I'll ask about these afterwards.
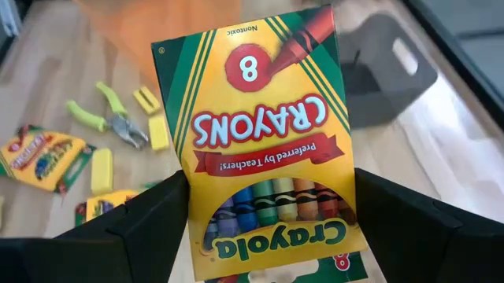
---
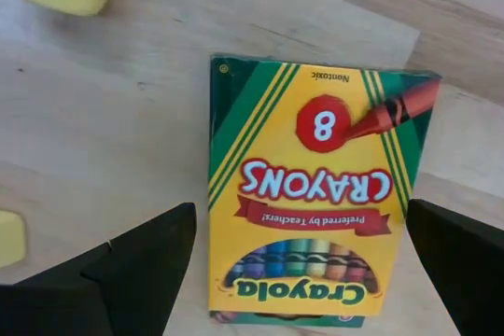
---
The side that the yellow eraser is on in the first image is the left.
